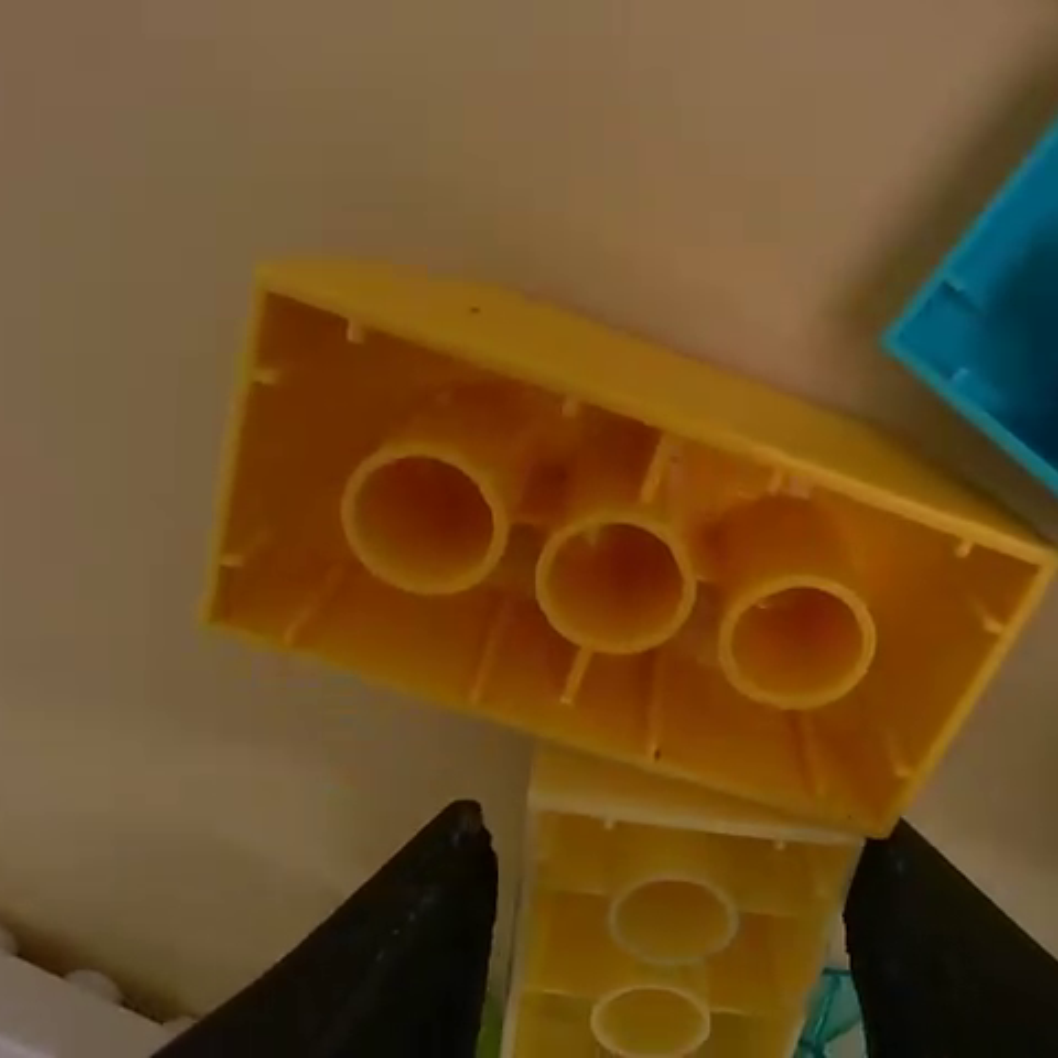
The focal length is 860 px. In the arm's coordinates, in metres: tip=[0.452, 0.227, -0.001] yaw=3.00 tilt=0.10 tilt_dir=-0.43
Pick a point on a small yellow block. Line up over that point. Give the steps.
Small yellow block: at (567, 970)
Where the gripper would land: (662, 849)
Gap right in the picture ≈ -0.009 m
Gap up in the picture ≈ -0.007 m
Picture right, in the arm's axes = (cos(yaw), sin(yaw)) = (cos(3.00), sin(3.00)) = (-0.990, 0.141)
Picture up, in the arm's axes = (-sin(yaw), cos(yaw)) = (-0.141, -0.990)
Move = gap right × picture right + gap up × picture up = -0.009 × (-0.990, 0.141) + (-0.007) × (-0.141, -0.990) = (0.010, 0.006) m
Goal = tip + move = (0.452, 0.227) + (0.010, 0.006) = (0.462, 0.233) m
Distance to move = √(0.010² + 0.006²) = 0.012 m
Lined up to begin with (within 0.02 m)? 0.012 < 0.02, so yes
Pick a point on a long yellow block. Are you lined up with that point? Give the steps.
Long yellow block: at (598, 371)
Where the gripper would land: (662, 849)
Gap right in the picture ≈ -0.004 m
Gap up in the picture ≈ 0.054 m
Picture right, in the arm's axes = (cos(yaw), sin(yaw)) = (cos(3.00), sin(3.00)) = (-0.990, 0.141)
Picture up, in the arm's axes = (-sin(yaw), cos(yaw)) = (-0.141, -0.990)
Move = gap right × picture right + gap up × picture up = -0.004 × (-0.990, 0.141) + 0.054 × (-0.141, -0.990) = (-0.004, -0.054) m
Goal = tip + move = (0.452, 0.227) + (-0.004, -0.054) = (0.448, 0.173) m
Distance to move = √((-0.004)² + (-0.054)²) = 0.054 m
Lined up (within 0.02 m)? 0.054 ≥ 0.02, so no
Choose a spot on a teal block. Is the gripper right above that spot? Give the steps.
Teal block: at (1037, 265)
Where the gripper would land: (662, 849)
Gap right in the picture ≈ 0.032 m
Gap up in the picture ≈ 0.061 m
Picture right, in the arm's axes = (cos(yaw), sin(yaw)) = (cos(3.00), sin(3.00)) = (-0.990, 0.141)
Picture up, in the arm's axes = (-sin(yaw), cos(yaw)) = (-0.141, -0.990)
Move = gap right × picture right + gap up × picture up = 0.032 × (-0.990, 0.141) + 0.061 × (-0.141, -0.990) = (-0.040, -0.056) m
Goal = tip + move = (0.452, 0.227) + (-0.040, -0.056) = (0.412, 0.171) m
Distance to move = √((-0.040)² + (-0.056)²) = 0.069 m
Lined up (within 0.02 m)? 0.069 ≥ 0.02, so no
